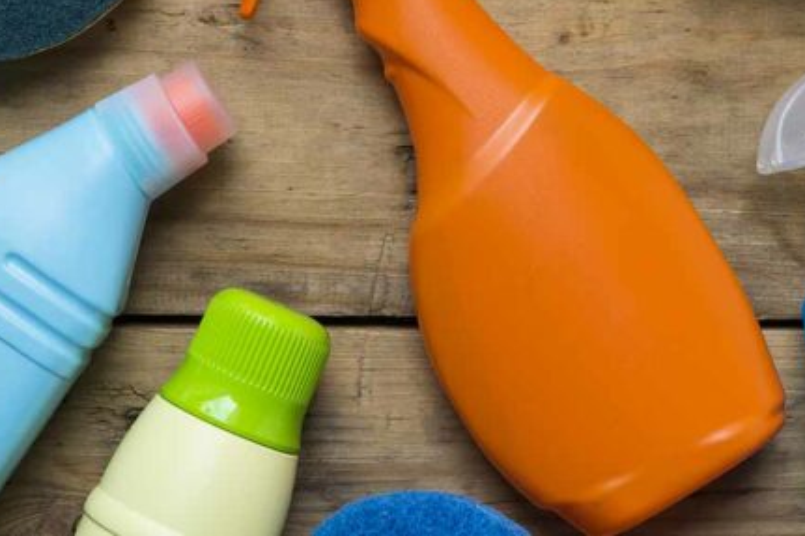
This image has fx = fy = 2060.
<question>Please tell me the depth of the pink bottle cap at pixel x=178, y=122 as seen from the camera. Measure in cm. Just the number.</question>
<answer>66.6</answer>
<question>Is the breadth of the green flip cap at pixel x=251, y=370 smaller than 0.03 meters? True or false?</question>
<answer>false</answer>
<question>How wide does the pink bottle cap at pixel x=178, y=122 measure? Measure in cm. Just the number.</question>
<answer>3.7</answer>
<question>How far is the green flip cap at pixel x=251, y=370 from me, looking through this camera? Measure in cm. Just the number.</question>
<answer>65.4</answer>
